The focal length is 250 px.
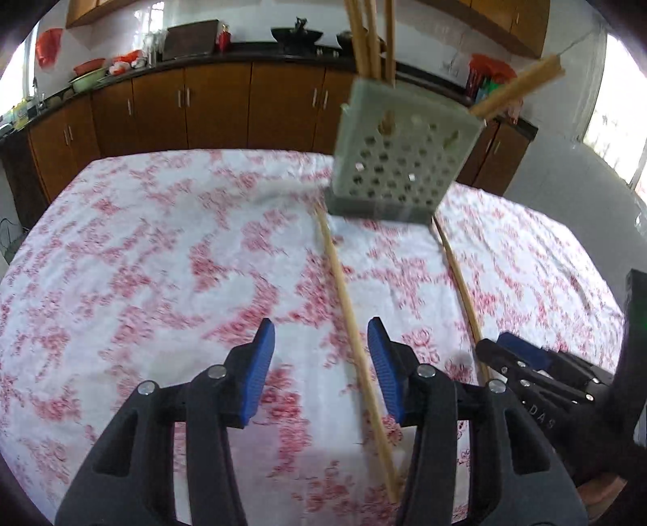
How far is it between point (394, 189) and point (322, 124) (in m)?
1.157

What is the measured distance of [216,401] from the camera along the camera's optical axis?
63mm

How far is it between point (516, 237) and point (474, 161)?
1.381 meters

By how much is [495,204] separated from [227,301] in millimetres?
461

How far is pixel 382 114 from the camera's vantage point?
0.167 metres

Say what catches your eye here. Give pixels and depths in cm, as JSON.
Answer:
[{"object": "grey-green perforated utensil holder", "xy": [400, 162], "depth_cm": 20.5}]

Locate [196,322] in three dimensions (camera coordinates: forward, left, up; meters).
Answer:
(0.147, 0.083, -0.039)

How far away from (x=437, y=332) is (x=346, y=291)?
79mm

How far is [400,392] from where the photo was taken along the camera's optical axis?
7.2 cm

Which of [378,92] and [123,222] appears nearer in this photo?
[378,92]

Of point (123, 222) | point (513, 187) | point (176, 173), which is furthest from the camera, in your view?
point (513, 187)

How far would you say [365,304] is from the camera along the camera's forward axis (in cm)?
18.1

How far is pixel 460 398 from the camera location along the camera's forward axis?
0.067 meters

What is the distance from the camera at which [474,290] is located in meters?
0.211

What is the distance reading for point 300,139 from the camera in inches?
48.55

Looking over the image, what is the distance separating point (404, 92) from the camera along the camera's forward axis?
0.491ft

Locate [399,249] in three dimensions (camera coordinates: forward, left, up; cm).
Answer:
(22.9, -7.3, 1.4)

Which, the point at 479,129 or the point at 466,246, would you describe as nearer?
the point at 479,129
